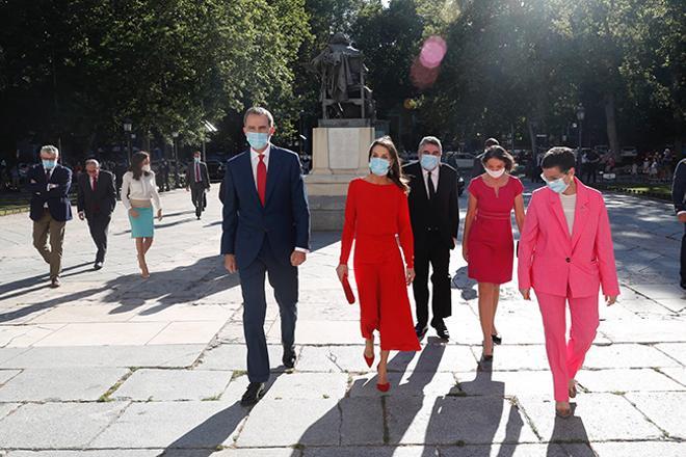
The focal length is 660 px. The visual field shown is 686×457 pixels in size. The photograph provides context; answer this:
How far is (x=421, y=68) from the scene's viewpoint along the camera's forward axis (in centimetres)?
4538

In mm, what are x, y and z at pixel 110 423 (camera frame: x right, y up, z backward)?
(-1444, -1211, -4129)

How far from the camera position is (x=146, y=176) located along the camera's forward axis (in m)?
9.05

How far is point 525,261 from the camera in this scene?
4.28 meters

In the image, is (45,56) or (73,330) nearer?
(73,330)

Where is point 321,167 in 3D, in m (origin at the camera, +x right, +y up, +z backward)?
(-0.46, 1.32, -14.47)

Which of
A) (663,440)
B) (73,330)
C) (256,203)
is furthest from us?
(73,330)

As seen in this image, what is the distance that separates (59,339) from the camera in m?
6.08

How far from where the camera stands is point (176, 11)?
90.6 ft

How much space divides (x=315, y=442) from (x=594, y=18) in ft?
114

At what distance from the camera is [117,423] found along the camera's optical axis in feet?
13.5

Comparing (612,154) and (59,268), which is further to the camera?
(612,154)

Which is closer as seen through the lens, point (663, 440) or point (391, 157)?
point (663, 440)

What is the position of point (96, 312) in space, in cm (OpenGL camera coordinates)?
(-265, -90, -714)

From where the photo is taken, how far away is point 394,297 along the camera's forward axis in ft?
15.0

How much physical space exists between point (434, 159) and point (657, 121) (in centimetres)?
4661

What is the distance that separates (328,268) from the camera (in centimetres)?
941

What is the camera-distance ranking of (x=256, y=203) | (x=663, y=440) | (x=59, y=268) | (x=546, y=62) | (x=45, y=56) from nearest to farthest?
1. (x=663, y=440)
2. (x=256, y=203)
3. (x=59, y=268)
4. (x=45, y=56)
5. (x=546, y=62)

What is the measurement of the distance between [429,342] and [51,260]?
17.4 feet

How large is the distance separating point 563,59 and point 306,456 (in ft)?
117

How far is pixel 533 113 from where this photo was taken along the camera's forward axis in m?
40.6

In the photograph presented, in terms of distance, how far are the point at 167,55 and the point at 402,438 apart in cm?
2585

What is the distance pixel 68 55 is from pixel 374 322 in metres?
26.9
